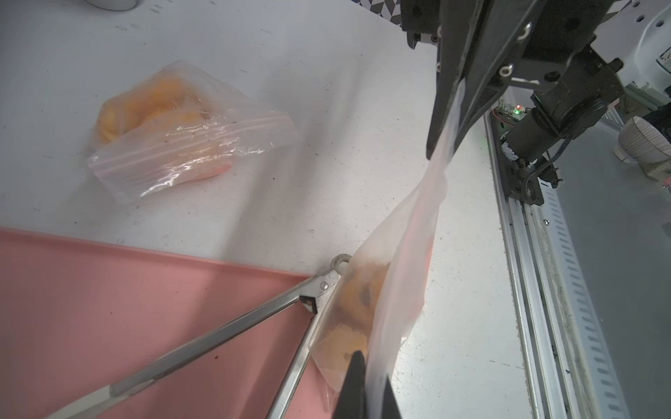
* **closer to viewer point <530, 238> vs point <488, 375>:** Point <488, 375>.
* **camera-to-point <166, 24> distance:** 10.9 inches.
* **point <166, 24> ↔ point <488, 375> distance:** 19.6 inches.
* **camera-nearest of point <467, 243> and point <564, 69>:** Point <564, 69>.
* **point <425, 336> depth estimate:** 8.7 inches.
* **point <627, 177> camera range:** 19.7 inches.
